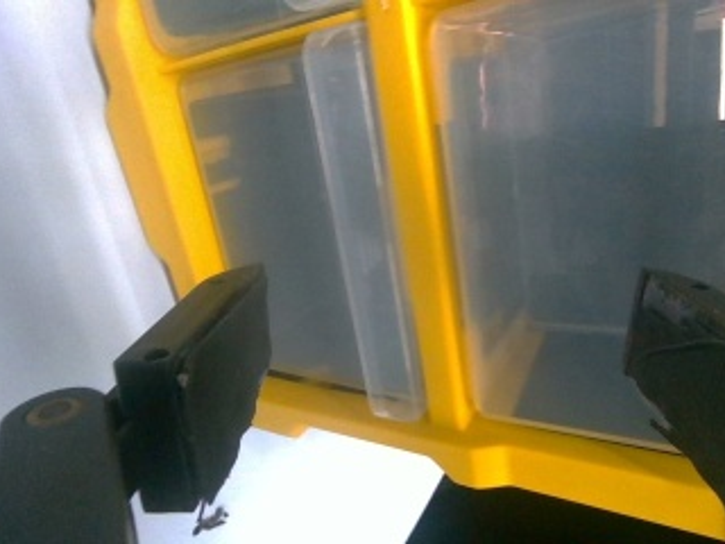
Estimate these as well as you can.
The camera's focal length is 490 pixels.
(1) Work out how far point (649,202) is from the camera's viewpoint. Use millimeters. Roughly is fine. Reply in plain English.
Solution: It's roughly 110mm from the lens.
(2) need distance point (19,62) to point (198,62)
Use millimeters. Roughly is fine. Reply in plain English.
Solution: Just about 54mm.
(3) Depth of point (198,62) from the viewer in millimeters? Roughly is fine. Reply in plain English.
Solution: Somewhere near 156mm.
(4) How much distance separates the camera from point (19,62) in millimeters? Roughly is fine. Reply in plain English.
Solution: Maybe 157mm.
